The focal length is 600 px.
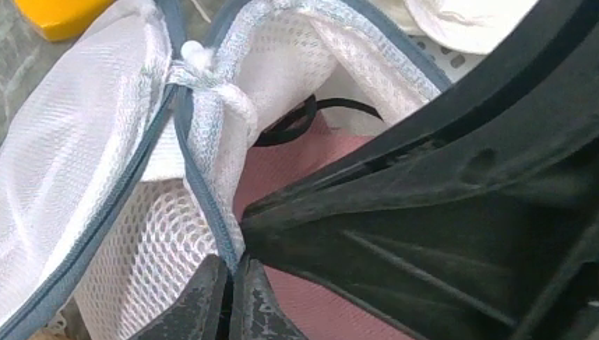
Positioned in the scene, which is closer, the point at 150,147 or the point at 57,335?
the point at 150,147

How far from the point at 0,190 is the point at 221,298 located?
0.401 ft

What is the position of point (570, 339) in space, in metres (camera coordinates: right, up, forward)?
(0.057, -0.036, 0.130)

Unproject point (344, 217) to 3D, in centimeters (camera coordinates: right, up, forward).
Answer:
(1.1, -1.2, 15.1)

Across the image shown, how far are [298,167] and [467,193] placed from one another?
5.65 inches

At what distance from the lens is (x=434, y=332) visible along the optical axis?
0.162 metres

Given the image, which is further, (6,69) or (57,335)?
(6,69)

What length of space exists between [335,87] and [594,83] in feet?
0.489

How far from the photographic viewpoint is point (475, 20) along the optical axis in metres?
0.331

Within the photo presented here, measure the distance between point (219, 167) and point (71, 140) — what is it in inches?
1.88

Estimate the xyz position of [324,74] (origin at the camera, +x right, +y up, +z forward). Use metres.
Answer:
(0.009, 0.036, 0.236)

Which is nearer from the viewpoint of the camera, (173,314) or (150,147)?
(173,314)

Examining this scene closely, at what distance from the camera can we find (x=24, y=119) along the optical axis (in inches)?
8.13

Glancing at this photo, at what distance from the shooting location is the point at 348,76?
0.234m

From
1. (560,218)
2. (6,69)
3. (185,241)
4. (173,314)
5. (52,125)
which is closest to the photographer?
(173,314)

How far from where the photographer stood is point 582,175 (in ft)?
0.389

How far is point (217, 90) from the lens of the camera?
0.175 meters

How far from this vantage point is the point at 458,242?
0.146 m

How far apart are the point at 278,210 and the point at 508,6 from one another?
0.757ft

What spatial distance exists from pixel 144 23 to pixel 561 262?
0.446 ft

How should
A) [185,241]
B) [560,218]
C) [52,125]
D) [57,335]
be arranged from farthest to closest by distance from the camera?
[57,335] → [52,125] → [185,241] → [560,218]

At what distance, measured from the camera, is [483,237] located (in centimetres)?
14.3

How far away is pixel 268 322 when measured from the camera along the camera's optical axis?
9.8cm
